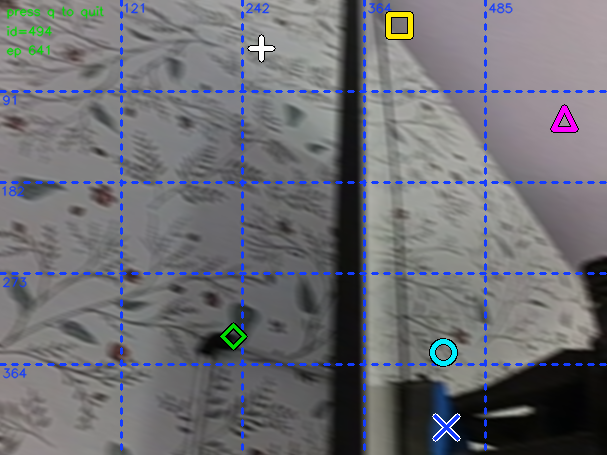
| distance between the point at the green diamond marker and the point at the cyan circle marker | 191 millimetres |
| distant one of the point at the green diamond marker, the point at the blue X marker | the point at the green diamond marker |
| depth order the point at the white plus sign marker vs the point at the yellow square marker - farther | the point at the yellow square marker |
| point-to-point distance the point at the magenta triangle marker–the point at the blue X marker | 554 millimetres |
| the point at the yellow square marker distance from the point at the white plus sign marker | 314 millimetres |
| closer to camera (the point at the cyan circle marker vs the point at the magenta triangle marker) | the point at the cyan circle marker |
